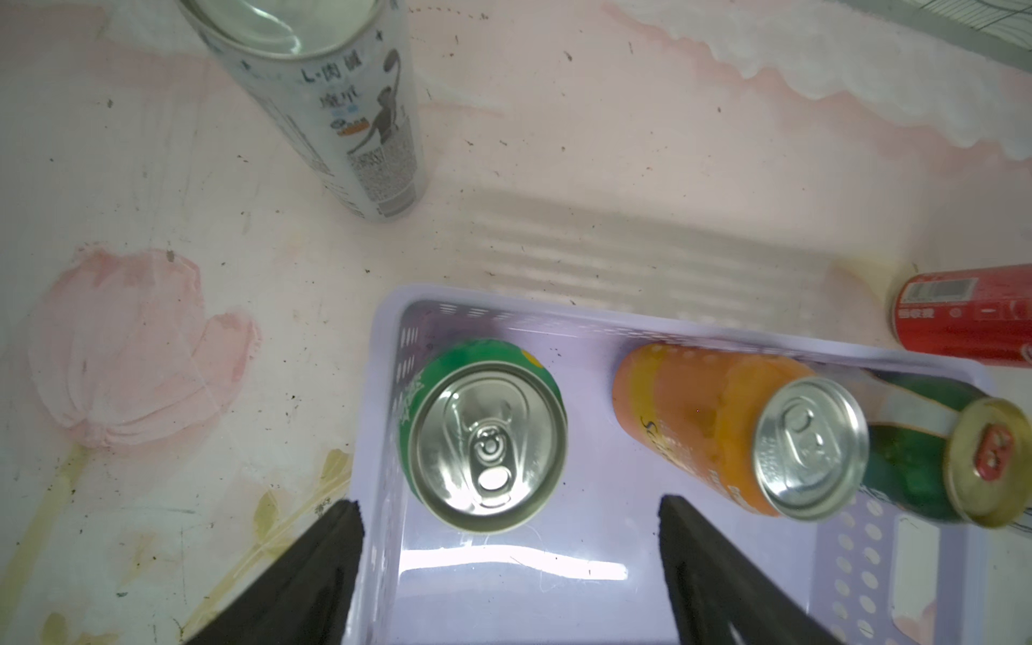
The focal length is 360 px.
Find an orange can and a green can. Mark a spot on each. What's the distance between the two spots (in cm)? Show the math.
Orange can: at (689, 395), depth ≈ 17.2 cm
Green can: at (481, 422), depth ≈ 12.4 cm
Difference across the image ≈ 9.5 cm
Depth difference = 17.2 - 12.4 = 4.8 cm
Total distance = √(difference across the image² + depth difference²) = √(9.5² + 4.8²) = 10.6 cm
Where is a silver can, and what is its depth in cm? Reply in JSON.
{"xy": [811, 444], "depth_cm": 14.6}
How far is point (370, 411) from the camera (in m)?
0.150
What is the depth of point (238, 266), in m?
0.215
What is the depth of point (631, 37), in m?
0.263
